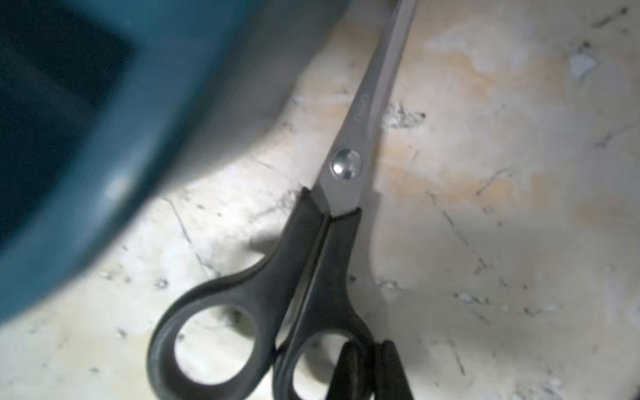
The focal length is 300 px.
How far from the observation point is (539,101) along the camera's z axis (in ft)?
0.259

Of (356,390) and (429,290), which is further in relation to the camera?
(429,290)

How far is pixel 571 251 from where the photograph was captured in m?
0.085

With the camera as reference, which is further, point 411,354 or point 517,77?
point 411,354

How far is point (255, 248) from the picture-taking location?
0.336 ft

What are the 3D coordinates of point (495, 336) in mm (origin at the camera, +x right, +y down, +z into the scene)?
(57, 41, 94)

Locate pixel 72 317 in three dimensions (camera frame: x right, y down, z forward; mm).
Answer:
(-86, 38, 120)

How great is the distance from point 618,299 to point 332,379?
0.090 metres

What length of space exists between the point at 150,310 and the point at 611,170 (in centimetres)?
15.3

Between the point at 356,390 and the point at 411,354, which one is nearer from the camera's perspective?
the point at 356,390

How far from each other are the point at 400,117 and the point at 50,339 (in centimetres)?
14.3

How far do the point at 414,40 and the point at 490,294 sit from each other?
7.6cm

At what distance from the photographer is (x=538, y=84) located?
0.078 metres

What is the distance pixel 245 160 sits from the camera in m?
0.097

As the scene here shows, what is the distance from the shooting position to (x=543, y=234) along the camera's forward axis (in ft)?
0.281

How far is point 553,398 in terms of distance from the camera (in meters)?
0.095

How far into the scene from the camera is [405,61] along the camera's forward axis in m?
0.083

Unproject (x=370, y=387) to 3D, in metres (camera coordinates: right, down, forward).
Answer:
(0.015, 0.050, 0.088)

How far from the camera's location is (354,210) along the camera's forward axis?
91 mm

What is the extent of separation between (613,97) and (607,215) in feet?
0.105
